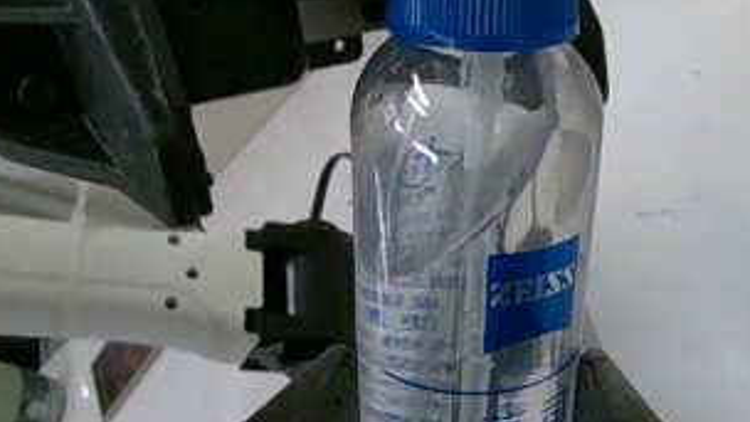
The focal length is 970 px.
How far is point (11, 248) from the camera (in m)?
0.461
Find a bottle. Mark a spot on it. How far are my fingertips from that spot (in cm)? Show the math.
Where the fingertips would meet: at (467, 369), depth: about 14.9 cm
Bottle: at (474, 109), depth: about 10.9 cm
Forward = object depth - fingertip depth = 10.9 - 14.9 = -4.0 cm
Right of the fingertips: about 0.2 cm
Down from the fingertips: about -3.4 cm
Distance = sqrt(forward^2 + right^2 + down^2) = sqrt((-4.0)^2 + 0.2^2 + (-3.4)^2) = 5.3 cm
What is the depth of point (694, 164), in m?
0.537
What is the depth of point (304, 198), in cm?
77.7
